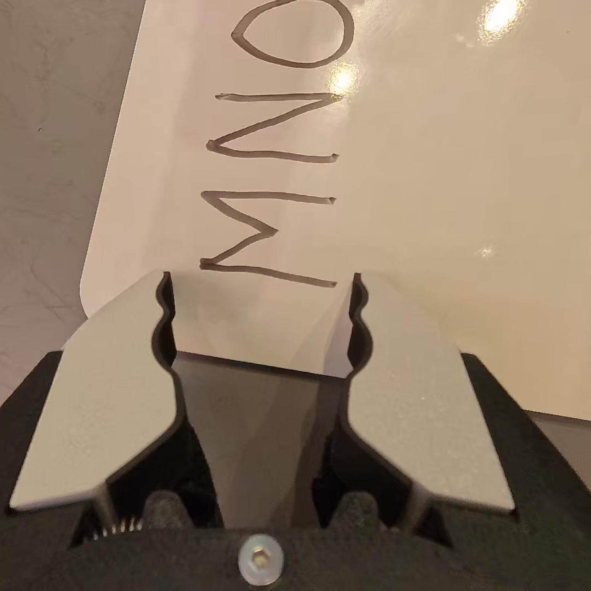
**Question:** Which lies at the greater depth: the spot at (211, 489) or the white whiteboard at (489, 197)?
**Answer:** white whiteboard at (489, 197)

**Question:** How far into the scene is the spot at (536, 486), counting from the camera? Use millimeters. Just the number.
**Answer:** 65

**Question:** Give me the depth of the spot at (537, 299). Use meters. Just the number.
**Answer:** 0.154

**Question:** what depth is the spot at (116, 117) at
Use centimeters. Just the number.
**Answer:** 15.1

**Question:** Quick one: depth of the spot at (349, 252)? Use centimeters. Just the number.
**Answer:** 15.0

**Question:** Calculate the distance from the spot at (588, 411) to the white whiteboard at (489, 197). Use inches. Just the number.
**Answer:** 3.5

